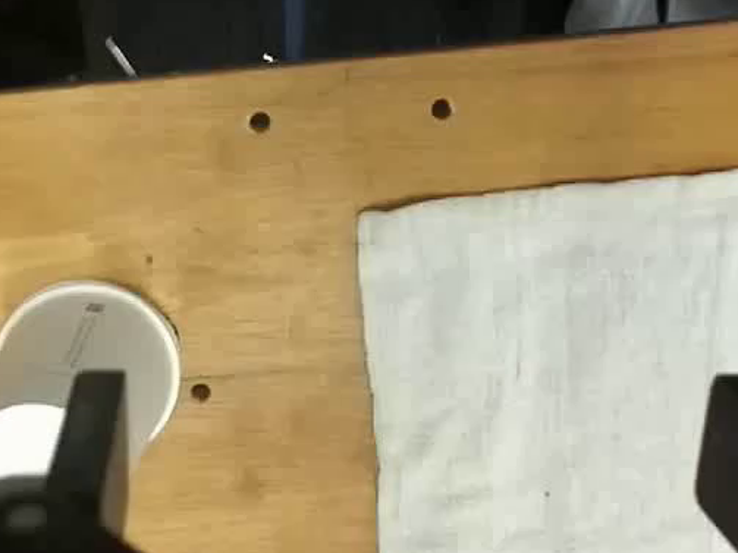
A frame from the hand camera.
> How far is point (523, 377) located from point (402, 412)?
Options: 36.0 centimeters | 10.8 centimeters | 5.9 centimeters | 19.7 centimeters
5.9 centimeters
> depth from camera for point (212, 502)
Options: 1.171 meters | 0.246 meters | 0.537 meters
0.537 meters
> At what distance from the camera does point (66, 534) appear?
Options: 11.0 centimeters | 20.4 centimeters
11.0 centimeters
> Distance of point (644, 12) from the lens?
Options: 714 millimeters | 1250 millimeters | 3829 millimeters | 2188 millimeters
1250 millimeters
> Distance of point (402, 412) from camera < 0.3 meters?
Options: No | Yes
No
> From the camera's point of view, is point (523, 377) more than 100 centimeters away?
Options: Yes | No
No
